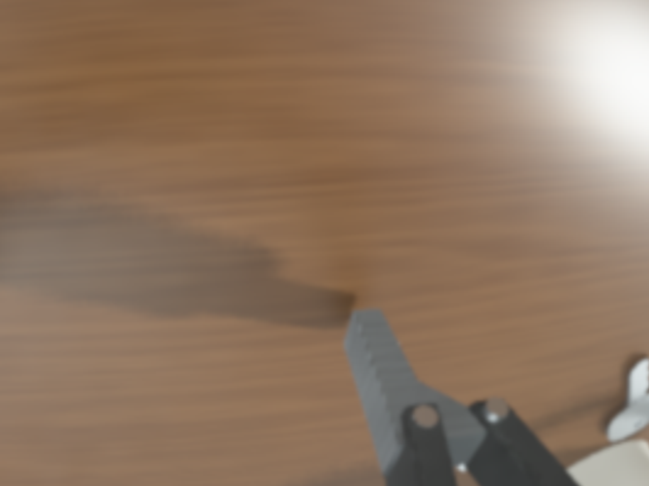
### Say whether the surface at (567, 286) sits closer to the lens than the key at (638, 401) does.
Yes.

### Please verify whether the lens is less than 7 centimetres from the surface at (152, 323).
No.

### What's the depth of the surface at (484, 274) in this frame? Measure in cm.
13.9 centimetres.

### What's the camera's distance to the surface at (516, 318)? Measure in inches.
6.0 inches.

